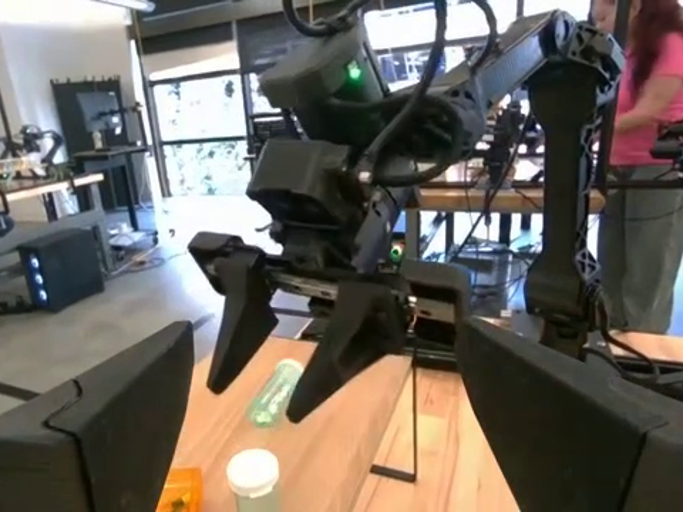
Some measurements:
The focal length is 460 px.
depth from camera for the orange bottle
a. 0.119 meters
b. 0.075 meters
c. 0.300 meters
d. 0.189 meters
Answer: c. 0.300 meters
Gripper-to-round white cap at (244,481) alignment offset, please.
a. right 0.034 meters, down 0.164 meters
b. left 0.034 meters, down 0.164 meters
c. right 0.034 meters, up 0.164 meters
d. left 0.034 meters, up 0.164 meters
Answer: b. left 0.034 meters, down 0.164 meters
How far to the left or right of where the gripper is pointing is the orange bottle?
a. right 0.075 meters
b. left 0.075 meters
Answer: b. left 0.075 meters
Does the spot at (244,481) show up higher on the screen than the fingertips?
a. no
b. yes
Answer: a. no
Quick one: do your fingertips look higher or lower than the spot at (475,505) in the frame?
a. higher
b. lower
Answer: a. higher
